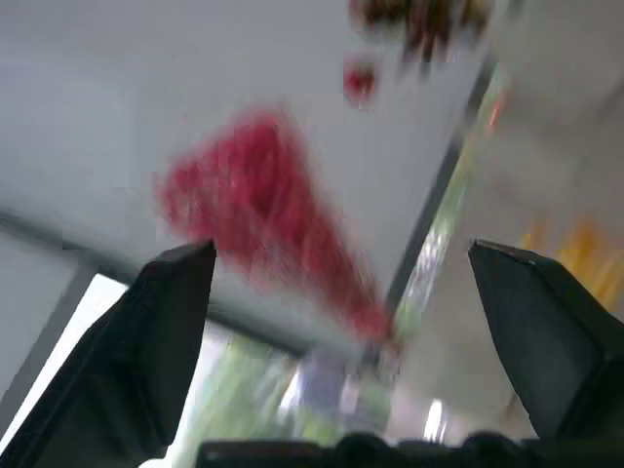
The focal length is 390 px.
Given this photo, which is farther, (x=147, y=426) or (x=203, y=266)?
(x=203, y=266)

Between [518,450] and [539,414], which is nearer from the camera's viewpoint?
[518,450]

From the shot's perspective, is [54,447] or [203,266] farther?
[203,266]

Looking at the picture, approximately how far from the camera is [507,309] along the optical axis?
87 millimetres

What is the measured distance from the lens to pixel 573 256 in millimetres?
251

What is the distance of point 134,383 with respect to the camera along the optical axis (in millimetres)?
63

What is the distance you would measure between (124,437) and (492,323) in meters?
0.082

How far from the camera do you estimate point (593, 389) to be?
0.201ft

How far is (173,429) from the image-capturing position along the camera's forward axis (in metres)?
0.075

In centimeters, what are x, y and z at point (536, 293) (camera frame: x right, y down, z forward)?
(4.4, 1.2, 7.5)

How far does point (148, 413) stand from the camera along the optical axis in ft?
0.221

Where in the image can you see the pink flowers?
(258,209)

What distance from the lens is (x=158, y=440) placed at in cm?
7.2

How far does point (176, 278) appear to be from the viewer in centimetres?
7.8

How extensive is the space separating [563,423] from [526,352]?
1.4 cm

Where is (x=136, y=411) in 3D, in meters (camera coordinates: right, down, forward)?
(-0.030, 0.031, 0.066)

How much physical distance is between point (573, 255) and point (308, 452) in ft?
0.874
